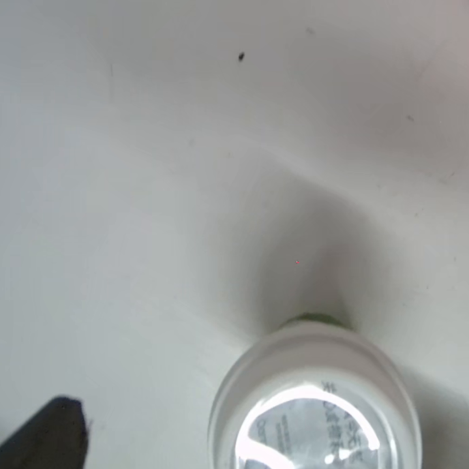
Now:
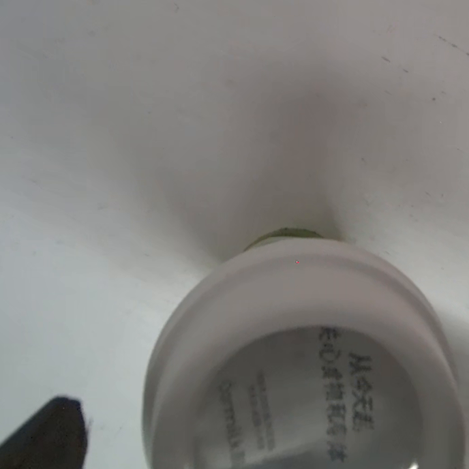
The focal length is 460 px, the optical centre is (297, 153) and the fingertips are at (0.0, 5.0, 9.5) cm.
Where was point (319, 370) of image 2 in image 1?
[323, 415]
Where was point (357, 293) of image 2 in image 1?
[351, 364]
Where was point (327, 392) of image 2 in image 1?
[330, 432]
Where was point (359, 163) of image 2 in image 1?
[362, 263]
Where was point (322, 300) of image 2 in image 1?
[328, 367]
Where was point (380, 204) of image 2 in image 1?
[380, 294]
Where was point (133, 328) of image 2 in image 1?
[195, 390]
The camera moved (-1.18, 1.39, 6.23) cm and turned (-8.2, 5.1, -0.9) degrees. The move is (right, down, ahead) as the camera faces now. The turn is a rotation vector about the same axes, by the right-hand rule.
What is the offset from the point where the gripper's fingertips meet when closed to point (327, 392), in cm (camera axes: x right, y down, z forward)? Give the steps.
Match in image 1: (330, 432)
Lens distortion: small, but non-square pixels can throw off triangulation
Depth ≈ 8.9 cm
Right of the camera ≈ 0.6 cm
Down from the camera ≈ 4.3 cm
From the fingertips = (right, down, depth) − fingertips = (0.6, 4.3, 8.9) − (0.0, 5.0, 9.5) = (0.6, -0.7, -0.6) cm
Between the fingers? yes
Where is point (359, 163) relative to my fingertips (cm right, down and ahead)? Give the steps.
Match in image 1: (362, 263)
Lens distortion: small
With the camera's turn undone = (362, 263) rotated by (8.2, -5.1, 0.9) degrees = (318, 195)
Disparity in x = 318 − 359 = -41 px
Pixels from centre = 318 − 297 = 21 px
Depth = (focal length × move right − pixels from centre × move ahead) / disparity = (460 × (-1.18) − 21 × 6.23) / (-41) = (-542.8 − 130.83) / (-41) = -673.63 / (-41) = 16.4 cm
Right of the camera = (x − centre x) × depth / focal length = (359 − 297) × 16.4 / 460 = 2.2 cm
Down from the camera = (y − centre y) × depth / focal length = (163 − 153) × 16.4 / 460 = 0.4 cm
From the fingertips = (right, down, depth) − fingertips = (2.2, 0.4, 16.4) − (0.0, 5.0, 9.5) = (2.2, -4.6, 6.9) cm
Between the fingers? no
